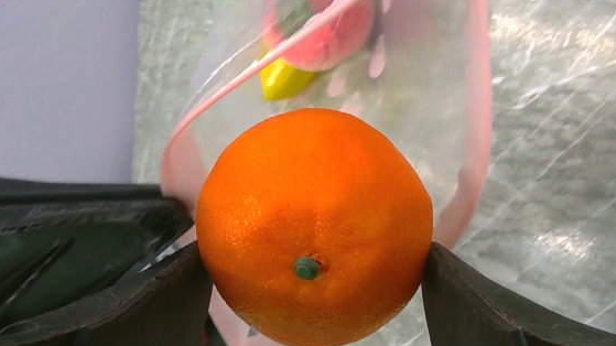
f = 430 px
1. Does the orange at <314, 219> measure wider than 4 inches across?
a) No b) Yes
a
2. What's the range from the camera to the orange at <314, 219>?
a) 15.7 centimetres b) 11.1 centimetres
b
